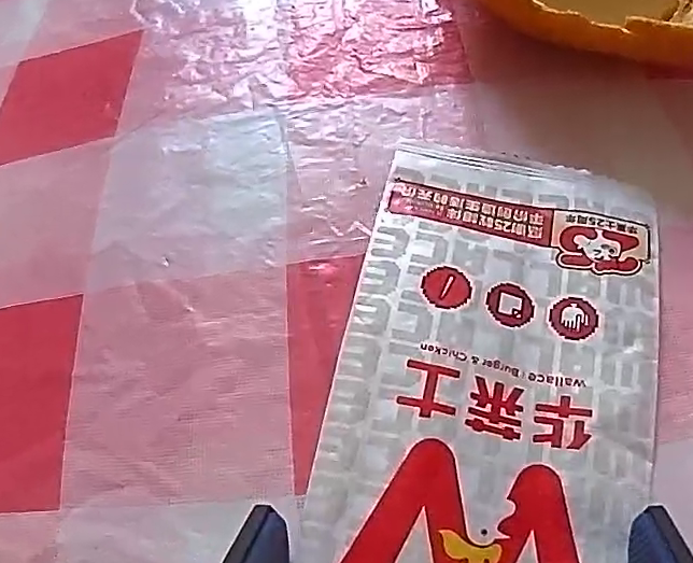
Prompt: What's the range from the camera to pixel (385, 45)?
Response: 19.6 centimeters

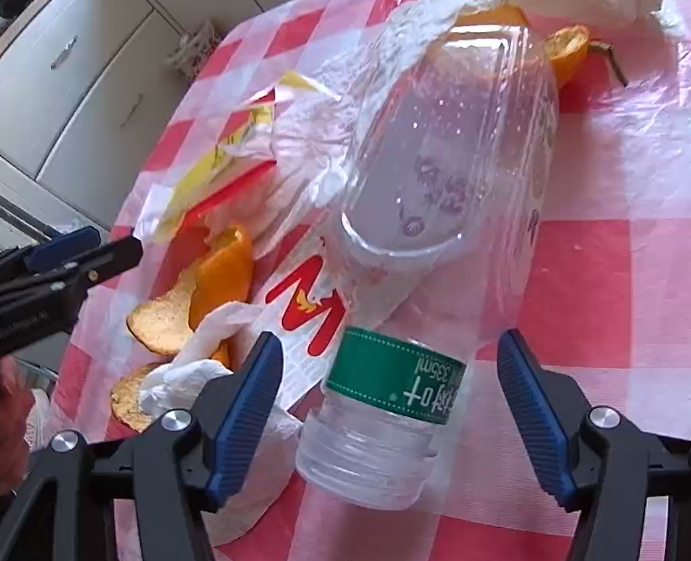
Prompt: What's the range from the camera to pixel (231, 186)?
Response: 19.8 centimeters

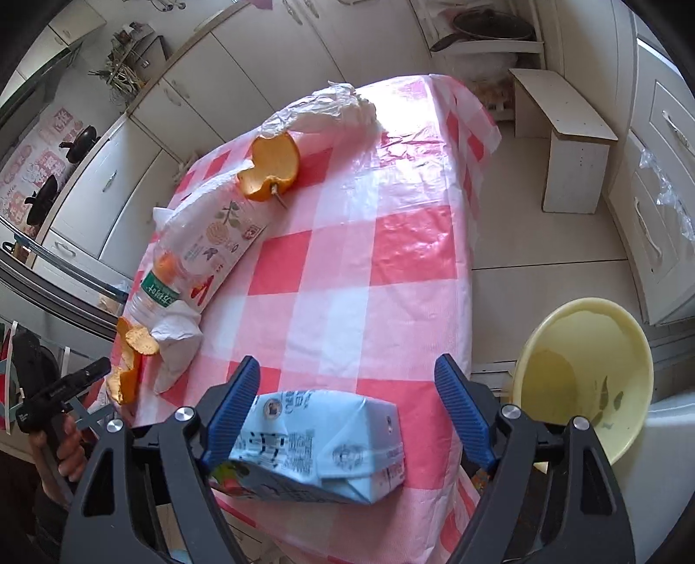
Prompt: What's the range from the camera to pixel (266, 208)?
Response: 22.2 centimeters

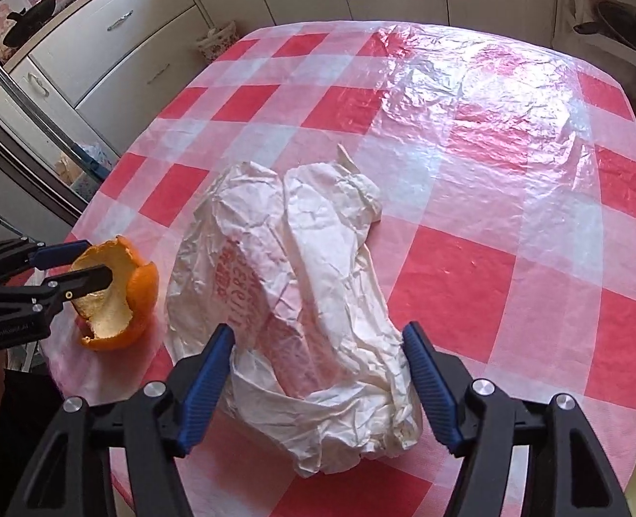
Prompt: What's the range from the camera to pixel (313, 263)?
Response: 10.6 centimeters

